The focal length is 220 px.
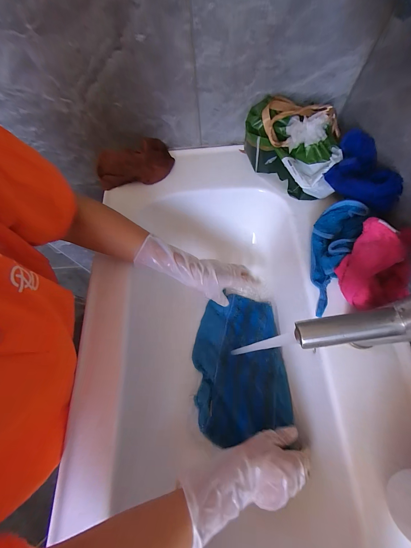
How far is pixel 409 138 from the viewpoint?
29.5cm

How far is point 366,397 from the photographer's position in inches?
12.16

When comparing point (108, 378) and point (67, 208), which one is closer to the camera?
point (67, 208)

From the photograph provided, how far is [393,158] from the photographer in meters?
0.33

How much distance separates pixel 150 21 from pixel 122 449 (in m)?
0.67

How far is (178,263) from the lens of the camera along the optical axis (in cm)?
36.7

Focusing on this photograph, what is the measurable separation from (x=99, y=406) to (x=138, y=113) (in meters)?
0.56

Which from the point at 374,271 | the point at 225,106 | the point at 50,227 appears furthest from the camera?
the point at 225,106

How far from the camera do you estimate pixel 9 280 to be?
0.665 feet

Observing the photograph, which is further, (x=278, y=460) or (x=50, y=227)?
(x=278, y=460)

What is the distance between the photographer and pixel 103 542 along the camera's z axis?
0.22m

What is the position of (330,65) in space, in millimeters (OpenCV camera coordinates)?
(204, -340, 359)

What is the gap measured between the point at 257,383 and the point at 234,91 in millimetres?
529

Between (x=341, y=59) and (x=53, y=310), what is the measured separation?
0.56 meters

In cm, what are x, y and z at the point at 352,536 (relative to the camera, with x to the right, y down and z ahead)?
(18.3, 32.7, 27.4)

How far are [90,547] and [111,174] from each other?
1.717 feet

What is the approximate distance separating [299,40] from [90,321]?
24.03 inches

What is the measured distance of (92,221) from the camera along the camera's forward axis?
0.997ft

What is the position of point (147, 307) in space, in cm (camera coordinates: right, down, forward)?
(-13.0, 7.6, 49.7)

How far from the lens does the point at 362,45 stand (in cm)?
33.3

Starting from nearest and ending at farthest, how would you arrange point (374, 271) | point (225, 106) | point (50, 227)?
point (50, 227)
point (374, 271)
point (225, 106)

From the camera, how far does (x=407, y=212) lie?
29.5 cm

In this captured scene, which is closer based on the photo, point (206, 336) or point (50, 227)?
point (50, 227)
